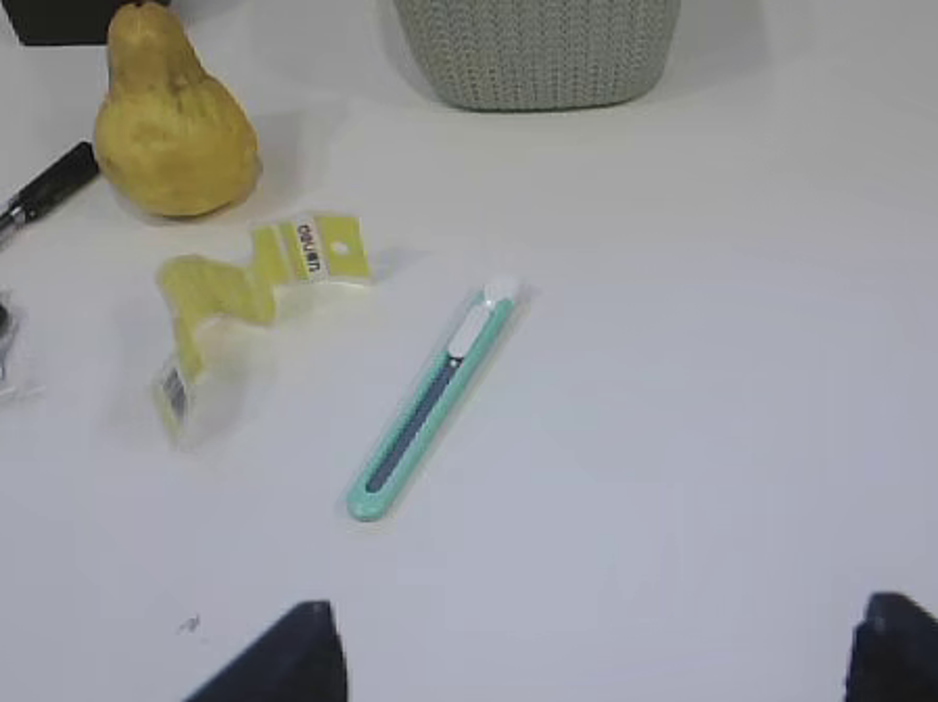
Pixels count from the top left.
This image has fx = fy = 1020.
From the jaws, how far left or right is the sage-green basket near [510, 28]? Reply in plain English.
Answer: For the sage-green basket near [510, 28]: 0.030 meters left.
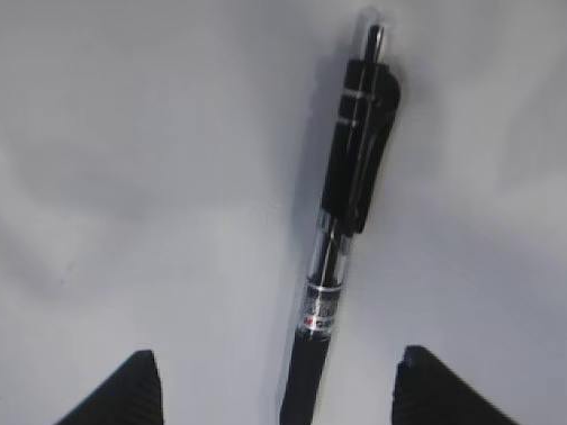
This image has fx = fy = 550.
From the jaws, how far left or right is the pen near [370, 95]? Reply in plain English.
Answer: For the pen near [370, 95]: 0.027 meters right.
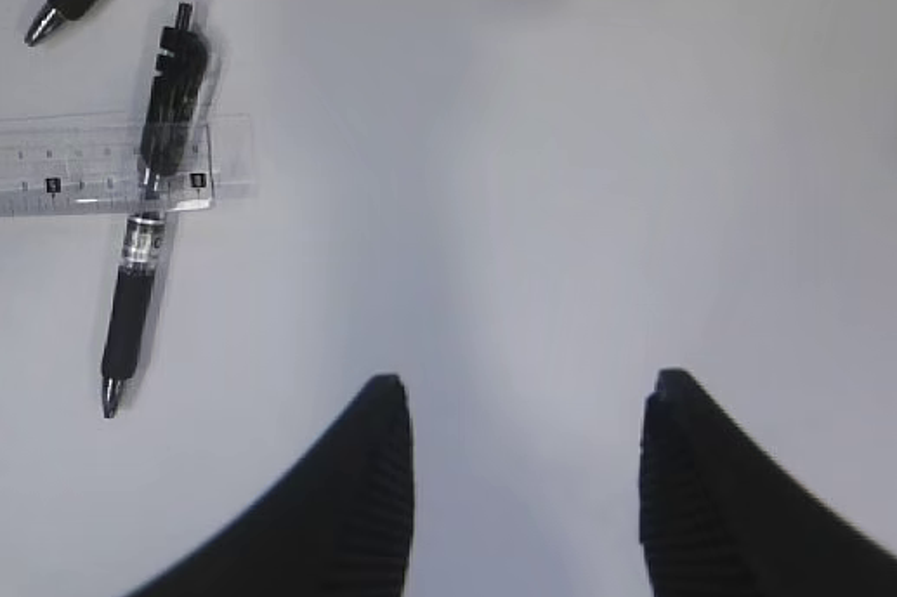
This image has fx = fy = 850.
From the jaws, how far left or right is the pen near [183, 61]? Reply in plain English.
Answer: For the pen near [183, 61]: 0.111 meters left.
